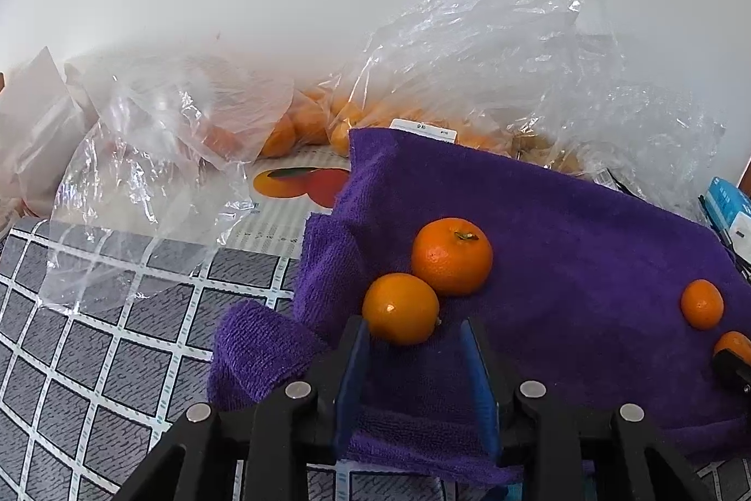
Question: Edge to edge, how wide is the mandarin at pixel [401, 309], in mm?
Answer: Around 34 mm.

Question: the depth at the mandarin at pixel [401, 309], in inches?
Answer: Around 5.5 in.

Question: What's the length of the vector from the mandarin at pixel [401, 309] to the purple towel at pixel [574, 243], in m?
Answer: Around 0.161 m.

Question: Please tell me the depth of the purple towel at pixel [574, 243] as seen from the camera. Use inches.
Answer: Around 9.2 in.

